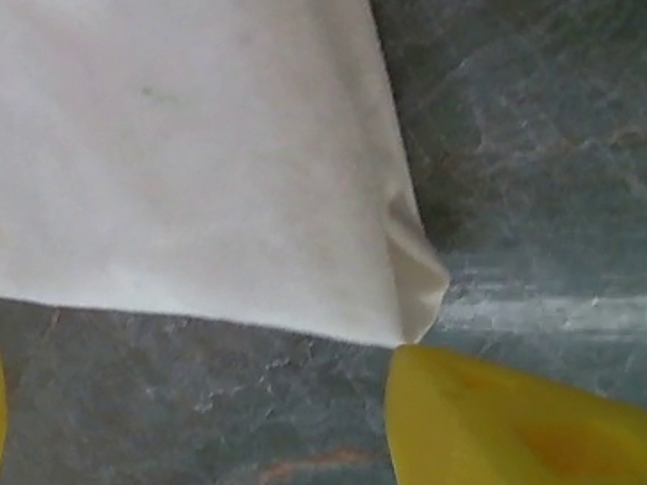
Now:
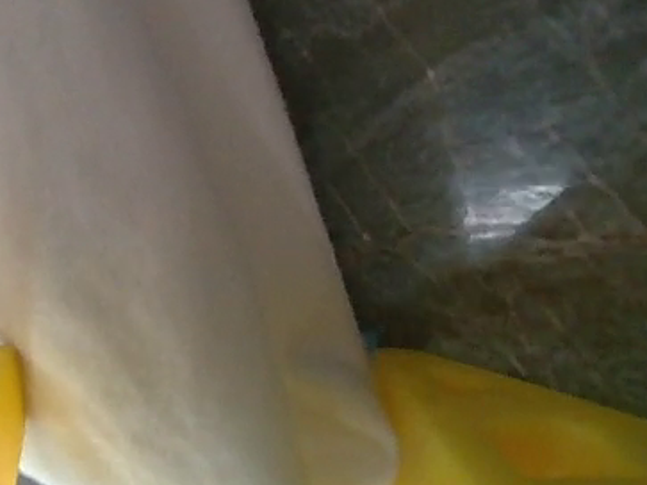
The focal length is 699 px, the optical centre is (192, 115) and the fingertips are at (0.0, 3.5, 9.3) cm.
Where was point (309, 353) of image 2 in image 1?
[397, 211]
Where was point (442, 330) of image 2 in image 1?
[467, 215]
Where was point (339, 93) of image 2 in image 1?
[417, 74]
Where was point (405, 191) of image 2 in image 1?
[449, 128]
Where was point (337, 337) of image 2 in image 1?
[410, 208]
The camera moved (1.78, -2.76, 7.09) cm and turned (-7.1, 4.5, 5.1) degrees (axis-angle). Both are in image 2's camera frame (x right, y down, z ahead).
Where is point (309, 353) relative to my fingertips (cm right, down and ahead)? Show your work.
In image 1: (397, 211)
Lens distortion: small
Corrected for the turn = (397, 211) rotated by (7.1, -4.5, -5.1) degrees = (341, 107)
Shift in y = 107 − 353 = -246 px
Pixels from centre = 107 − 115 = -8 px
Depth = (focal length × move down − pixels from centre × move ahead) ÷ shift = (699 × (-2.76) − (-8) × 7.09) ÷ (-246) = (-1929.24 − (-56.72)) ÷ (-246) = -1872.52 ÷ (-246) = 7.6 cm
Right of the camera = (x − centre x) × depth ÷ focal length = (309 − 192) × 7.6 ÷ 699 = 1.3 cm
Down from the camera = (y − centre y) × depth ÷ focal length = (353 − 115) × 7.6 ÷ 699 = 2.6 cm
From the fingertips = (right, down, depth) − fingertips = (1.3, 2.6, 7.6) − (0.0, 3.5, 9.3) = (1.3, -0.9, -1.7) cm
Between the fingers? maybe
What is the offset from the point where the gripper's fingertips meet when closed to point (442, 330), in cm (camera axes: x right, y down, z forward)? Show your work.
In image 1: (467, 215)
Lens distortion: small
Corrected for the turn = (467, 215) rotated by (7.1, -4.5, -5.1) degrees = (407, 105)
Shift in y = 105 − 330 = -225 px
Pixels from centre = 105 − 115 = -10 px
Depth = (focal length × move down − pixels from centre × move ahead) ÷ shift = (699 × (-2.76) − (-10) × 7.09) ÷ (-225) = (-1929.24 − (-70.9)) ÷ (-225) = -1858.34 ÷ (-225) = 8.3 cm
Right of the camera = (x − centre x) × depth ÷ focal length = (442 − 192) × 8.3 ÷ 699 = 3.0 cm
Down from the camera = (y − centre y) × depth ÷ focal length = (330 − 115) × 8.3 ÷ 699 = 2.6 cm
From the fingertips = (right, down, depth) − fingertips = (3.0, 2.6, 8.3) − (0.0, 3.5, 9.3) = (3.0, -0.9, -1.0) cm
Between the fingers? maybe
